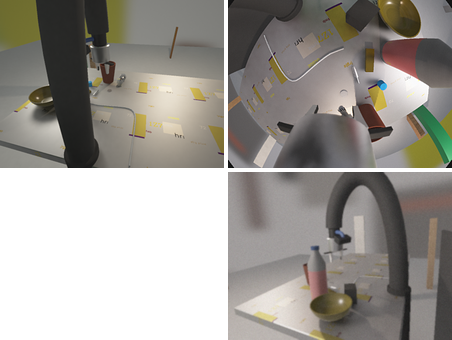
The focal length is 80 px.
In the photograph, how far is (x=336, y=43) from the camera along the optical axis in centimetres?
18.4

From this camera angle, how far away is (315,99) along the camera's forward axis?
0.249m

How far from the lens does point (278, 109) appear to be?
288 mm

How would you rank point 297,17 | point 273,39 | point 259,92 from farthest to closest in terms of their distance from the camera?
point 259,92 > point 273,39 > point 297,17

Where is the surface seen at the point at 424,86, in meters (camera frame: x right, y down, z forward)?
(0.325, 0.009, 0.207)

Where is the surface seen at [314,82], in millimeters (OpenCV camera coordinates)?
(-70, -4, 227)

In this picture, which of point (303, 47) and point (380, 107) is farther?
point (380, 107)

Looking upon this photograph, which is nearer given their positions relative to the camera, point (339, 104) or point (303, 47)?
point (303, 47)

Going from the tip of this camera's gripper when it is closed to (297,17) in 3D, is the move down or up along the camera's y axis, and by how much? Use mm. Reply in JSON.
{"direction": "up", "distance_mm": 210}

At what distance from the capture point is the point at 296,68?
0.213m

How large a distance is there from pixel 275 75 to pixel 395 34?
0.385 meters

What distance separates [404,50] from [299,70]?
0.797 feet

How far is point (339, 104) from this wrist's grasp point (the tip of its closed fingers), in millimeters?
145

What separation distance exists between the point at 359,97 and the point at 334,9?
246 mm

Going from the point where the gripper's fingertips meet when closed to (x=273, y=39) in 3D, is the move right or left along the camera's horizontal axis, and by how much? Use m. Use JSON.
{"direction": "left", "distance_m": 0.200}

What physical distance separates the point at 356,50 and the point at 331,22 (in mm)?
93

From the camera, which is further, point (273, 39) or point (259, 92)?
point (259, 92)

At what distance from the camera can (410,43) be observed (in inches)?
3.11

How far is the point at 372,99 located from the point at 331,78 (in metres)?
0.133

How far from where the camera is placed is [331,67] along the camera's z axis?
0.682 ft

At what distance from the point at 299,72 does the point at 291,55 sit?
0.179 ft

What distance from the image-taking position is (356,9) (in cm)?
10.5

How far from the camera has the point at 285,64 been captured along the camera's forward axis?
0.210m

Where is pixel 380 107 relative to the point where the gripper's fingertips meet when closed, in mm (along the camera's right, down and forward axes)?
(141, 47, 140)

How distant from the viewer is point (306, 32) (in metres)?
0.174

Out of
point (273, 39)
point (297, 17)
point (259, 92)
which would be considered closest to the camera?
point (297, 17)

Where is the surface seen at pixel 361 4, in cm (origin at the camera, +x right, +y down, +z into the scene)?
(3.8, -14.2, 9.9)
